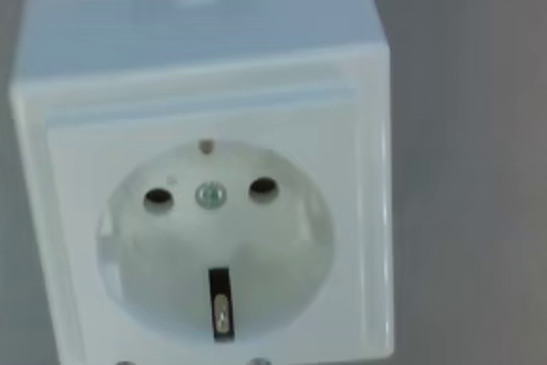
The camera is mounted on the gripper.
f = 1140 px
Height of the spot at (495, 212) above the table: 0.0 centimeters
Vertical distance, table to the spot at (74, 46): 3.4 centimeters
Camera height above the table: 21.4 centimeters
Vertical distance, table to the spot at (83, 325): 4.9 centimeters
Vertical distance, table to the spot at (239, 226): 3.4 centimeters
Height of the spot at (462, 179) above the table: 0.0 centimeters
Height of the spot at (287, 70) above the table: 4.6 centimeters
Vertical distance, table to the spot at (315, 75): 4.7 centimeters
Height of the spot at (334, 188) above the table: 5.0 centimeters
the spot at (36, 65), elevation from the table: 4.0 centimeters
